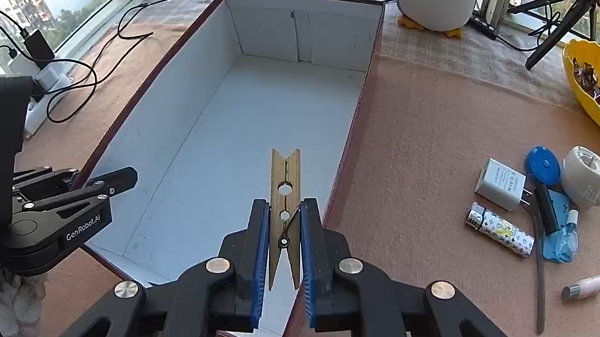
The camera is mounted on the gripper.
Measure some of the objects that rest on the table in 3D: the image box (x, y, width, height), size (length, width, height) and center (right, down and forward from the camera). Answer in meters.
1. white power adapter: [475, 158, 50, 53]; [0.052, 0.035, 0.024]; [0.197, 0.024, 0.250] m

